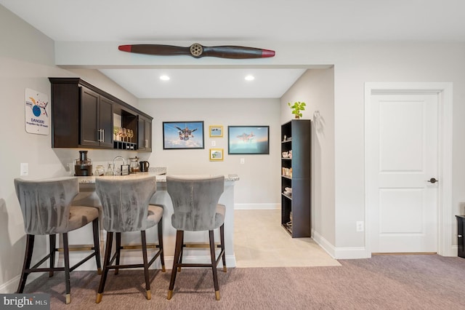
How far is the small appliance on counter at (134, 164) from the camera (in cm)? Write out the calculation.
Edge pixels: (133, 157), (135, 173)
True span ≈ 31.7 cm
Apparent span = √((135 − 133)² + (173 − 157)²) = 16 px
Focal length ≈ 210 px
Distance from the camera = focal length × true span ÷ apparent span = 210 × 31.7 ÷ 16 = 416.1 cm
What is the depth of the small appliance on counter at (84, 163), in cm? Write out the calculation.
Edge pixels: (83, 150), (83, 176)
True span ≈ 31.7 cm
Apparent span = 176 − 150 = 26 px
Distance from the camera = focal length × true span ÷ apparent span = 210 × 31.7 ÷ 26 = 256.0 cm
